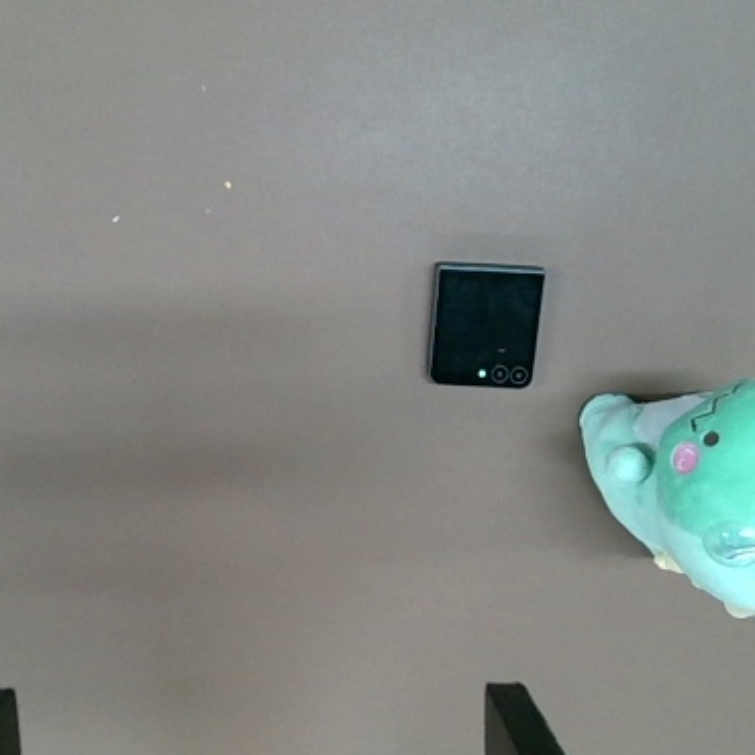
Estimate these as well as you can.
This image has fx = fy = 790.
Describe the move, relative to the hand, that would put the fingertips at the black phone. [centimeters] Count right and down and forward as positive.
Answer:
+13.6, -7.6, +38.3
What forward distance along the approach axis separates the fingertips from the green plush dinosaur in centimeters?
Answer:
23.0
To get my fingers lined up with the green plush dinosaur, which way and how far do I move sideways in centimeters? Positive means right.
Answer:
+23.2
